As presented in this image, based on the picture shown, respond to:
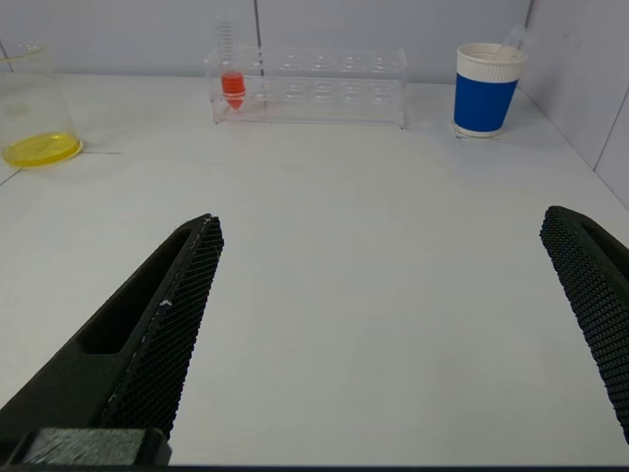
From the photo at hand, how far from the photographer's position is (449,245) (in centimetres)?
34.0

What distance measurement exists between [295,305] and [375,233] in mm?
102

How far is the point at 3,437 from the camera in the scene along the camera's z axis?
0.218ft

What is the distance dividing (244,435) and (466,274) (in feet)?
0.624

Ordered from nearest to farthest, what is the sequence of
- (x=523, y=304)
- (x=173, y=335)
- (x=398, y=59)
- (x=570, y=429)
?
1. (x=173, y=335)
2. (x=570, y=429)
3. (x=523, y=304)
4. (x=398, y=59)

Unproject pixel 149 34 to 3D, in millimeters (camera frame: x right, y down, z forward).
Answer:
(-248, -305, 669)

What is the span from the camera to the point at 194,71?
698mm

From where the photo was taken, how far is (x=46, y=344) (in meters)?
0.275

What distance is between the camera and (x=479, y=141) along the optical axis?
48.7cm

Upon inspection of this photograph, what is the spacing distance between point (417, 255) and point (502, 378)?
0.383ft

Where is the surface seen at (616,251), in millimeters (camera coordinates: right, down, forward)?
(72, 4, 96)

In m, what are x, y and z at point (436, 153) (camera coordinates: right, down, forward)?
(0.137, -0.092, 0.468)

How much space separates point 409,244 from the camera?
343mm

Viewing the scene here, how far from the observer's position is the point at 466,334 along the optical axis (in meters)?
0.267

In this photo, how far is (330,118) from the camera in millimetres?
542

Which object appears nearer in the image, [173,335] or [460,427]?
[173,335]

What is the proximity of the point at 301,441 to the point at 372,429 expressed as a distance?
3.7 centimetres

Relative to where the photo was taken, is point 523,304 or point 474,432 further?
point 523,304

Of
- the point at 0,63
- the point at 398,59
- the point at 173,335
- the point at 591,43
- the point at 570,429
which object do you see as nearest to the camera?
the point at 173,335

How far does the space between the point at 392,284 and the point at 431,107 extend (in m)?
0.357

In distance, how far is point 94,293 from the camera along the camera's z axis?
31.0cm

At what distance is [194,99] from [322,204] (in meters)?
0.325

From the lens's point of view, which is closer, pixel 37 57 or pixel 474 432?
pixel 474 432
